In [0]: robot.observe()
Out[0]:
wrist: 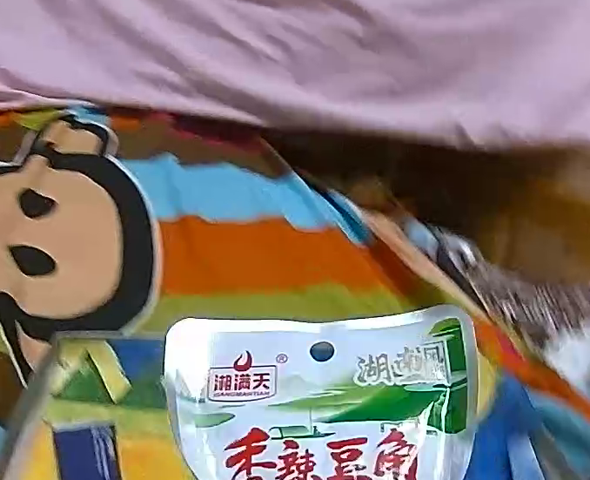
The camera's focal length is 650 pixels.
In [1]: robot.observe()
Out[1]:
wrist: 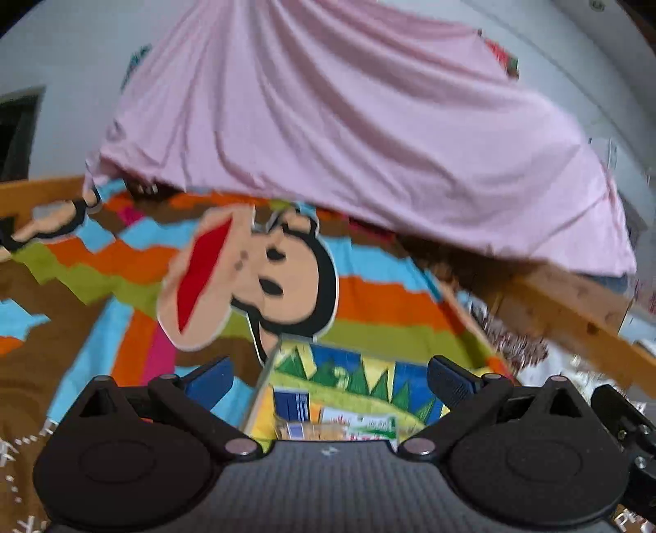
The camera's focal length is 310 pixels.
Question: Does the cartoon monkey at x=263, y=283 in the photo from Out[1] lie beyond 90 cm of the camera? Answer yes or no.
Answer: no

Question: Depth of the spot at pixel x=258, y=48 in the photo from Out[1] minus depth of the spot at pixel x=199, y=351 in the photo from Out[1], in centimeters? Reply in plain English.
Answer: The spot at pixel x=258, y=48 in the photo from Out[1] is farther by 29.5 cm.

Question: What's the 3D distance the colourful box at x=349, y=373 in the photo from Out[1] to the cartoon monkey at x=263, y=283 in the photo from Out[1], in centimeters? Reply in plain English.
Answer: Approximately 19.9 cm.

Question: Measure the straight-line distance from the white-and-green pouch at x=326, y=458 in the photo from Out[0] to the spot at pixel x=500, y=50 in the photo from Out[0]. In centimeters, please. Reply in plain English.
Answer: I'd say 70.9 cm.

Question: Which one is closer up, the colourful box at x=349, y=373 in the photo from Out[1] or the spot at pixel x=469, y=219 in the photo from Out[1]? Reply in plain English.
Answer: The closer one is the colourful box at x=349, y=373 in the photo from Out[1].

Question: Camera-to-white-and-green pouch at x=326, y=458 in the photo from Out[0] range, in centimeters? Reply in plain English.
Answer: About 16.0 cm.

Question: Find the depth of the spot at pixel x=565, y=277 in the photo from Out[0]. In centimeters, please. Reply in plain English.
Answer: Depth: 75.2 cm.

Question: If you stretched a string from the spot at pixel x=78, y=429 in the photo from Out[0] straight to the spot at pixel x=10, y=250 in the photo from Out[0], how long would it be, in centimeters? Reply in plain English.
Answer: I'd say 19.9 cm.

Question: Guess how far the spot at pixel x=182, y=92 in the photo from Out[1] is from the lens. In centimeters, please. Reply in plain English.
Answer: Maybe 63.9 cm.

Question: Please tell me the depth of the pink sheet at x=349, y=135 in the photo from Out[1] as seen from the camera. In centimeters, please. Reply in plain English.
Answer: That's 66.0 cm.

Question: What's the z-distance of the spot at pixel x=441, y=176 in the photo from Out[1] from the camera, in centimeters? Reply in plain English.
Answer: About 62.2 cm from the camera.

